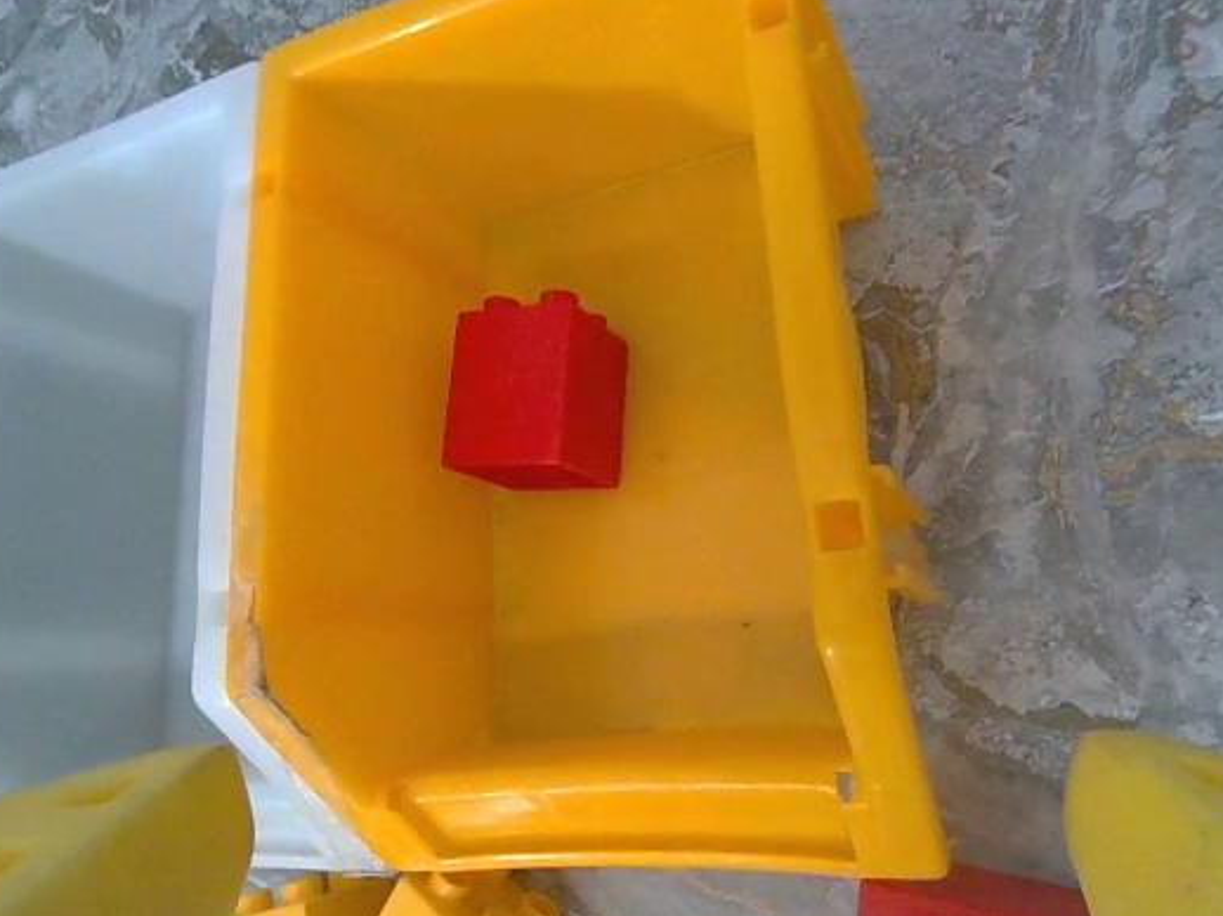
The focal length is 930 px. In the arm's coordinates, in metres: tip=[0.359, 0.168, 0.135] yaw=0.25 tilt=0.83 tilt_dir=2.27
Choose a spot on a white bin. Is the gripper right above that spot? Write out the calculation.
White bin: at (55, 459)
Spot straight below the gripper: (843, 749)
Error right in the image: about -0.220 m
Error up in the image: about 0.078 m
Image right, in the arm's axes = (cos(yaw), sin(yaw)) = (cos(0.25), sin(0.25)) = (0.969, 0.247)
Image up, in the arm's axes = (-sin(yaw), cos(yaw)) = (-0.247, 0.969)
Move = error right * image right + error up * image up = -0.220 * (0.969, 0.247) + 0.078 * (-0.247, 0.969) = (-0.232, 0.021) m
New position = tip + move = (0.359, 0.168) + (-0.232, 0.021) = (0.127, 0.189) m
Distance to move = sqrt((-0.232)^2 + 0.021^2) = 0.233 m
Lined up (within 0.02 m)? 0.233 >= 0.02, so no
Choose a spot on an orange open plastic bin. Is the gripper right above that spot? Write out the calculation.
Orange open plastic bin: at (811, 341)
Spot straight below the gripper: (843, 749)
Error right in the image: about 0.008 m (as if seen from straight overhead; perspective puts the point's pixel left of the landing spot)
Error up in the image: about 0.061 m
Image right, in the arm's axes = (cos(yaw), sin(yaw)) = (cos(0.25), sin(0.25)) = (0.969, 0.247)
Image up, in the arm's axes = (-sin(yaw), cos(yaw)) = (-0.247, 0.969)
Move = error right * image right + error up * image up = 0.008 * (0.969, 0.247) + 0.061 * (-0.247, 0.969) = (-0.007, 0.061) m
New position = tip + move = (0.359, 0.168) + (-0.007, 0.061) = (0.352, 0.229) m
Distance to move = sqrt((-0.007)^2 + 0.061^2) = 0.061 m
Lined up (within 0.02 m)? 0.061 >= 0.02, so no
